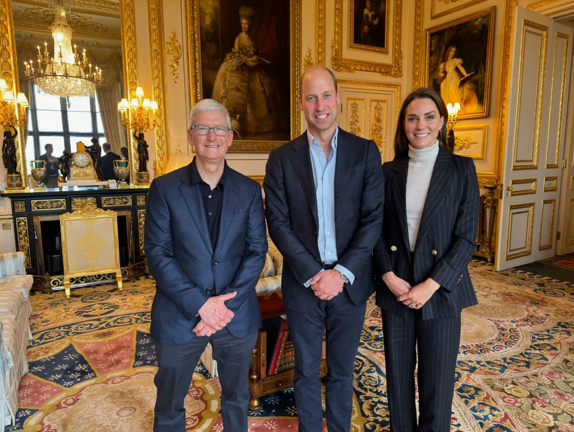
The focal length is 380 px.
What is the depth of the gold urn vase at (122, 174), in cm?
490.6
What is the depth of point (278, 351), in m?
2.29
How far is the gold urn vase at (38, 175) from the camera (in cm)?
447.3
